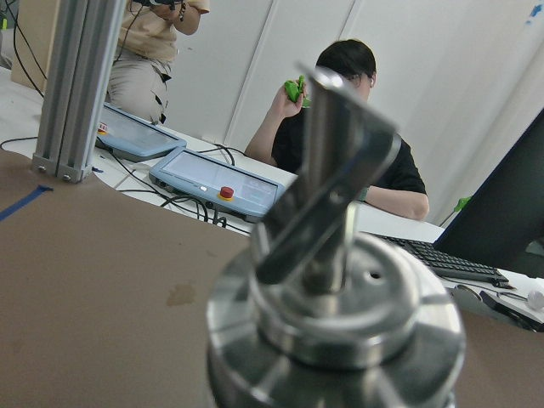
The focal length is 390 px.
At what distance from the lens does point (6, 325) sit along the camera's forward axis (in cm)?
31.4

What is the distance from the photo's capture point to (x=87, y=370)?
307mm

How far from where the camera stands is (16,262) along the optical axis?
376mm

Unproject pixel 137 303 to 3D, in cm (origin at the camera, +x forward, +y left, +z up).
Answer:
(38.7, 13.4, -10.0)

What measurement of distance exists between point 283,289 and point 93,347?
24.5cm

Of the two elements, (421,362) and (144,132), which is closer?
(421,362)

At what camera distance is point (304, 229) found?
14.1 centimetres

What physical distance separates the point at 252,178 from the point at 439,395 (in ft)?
2.970

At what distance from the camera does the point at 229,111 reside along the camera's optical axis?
2456mm

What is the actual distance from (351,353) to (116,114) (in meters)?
1.088

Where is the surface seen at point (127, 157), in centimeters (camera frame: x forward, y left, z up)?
(89.5, 33.2, 10.2)

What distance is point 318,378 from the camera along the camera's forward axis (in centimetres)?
13.7

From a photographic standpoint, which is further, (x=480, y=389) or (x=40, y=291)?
(x=480, y=389)

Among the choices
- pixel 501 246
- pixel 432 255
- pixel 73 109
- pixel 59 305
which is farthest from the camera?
pixel 432 255

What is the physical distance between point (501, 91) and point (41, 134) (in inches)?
95.09

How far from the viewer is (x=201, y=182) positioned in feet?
2.893

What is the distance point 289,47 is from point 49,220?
6.953ft

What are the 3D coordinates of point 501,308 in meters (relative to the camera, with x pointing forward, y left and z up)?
(0.837, -0.489, -0.227)

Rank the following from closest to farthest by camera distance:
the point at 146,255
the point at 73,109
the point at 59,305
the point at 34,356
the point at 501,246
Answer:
the point at 34,356
the point at 59,305
the point at 146,255
the point at 73,109
the point at 501,246

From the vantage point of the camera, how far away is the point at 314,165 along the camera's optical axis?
139 mm

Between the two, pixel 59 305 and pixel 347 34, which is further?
pixel 347 34

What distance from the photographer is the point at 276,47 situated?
2.315m

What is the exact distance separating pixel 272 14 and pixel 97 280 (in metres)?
2.179
